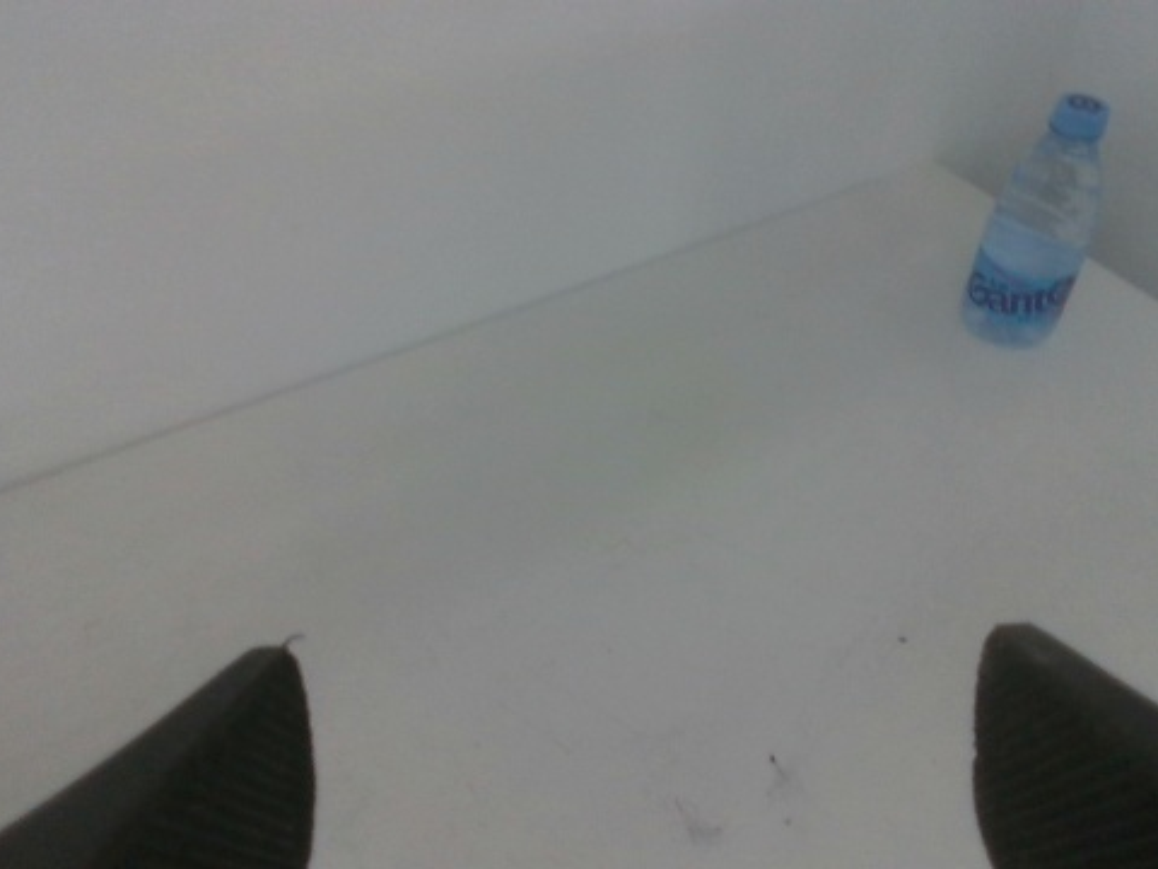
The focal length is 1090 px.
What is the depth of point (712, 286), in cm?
78.6
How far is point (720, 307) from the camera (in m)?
0.768
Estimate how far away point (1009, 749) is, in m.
0.109
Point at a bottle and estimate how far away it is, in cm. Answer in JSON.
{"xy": [1036, 223], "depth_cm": 67.7}
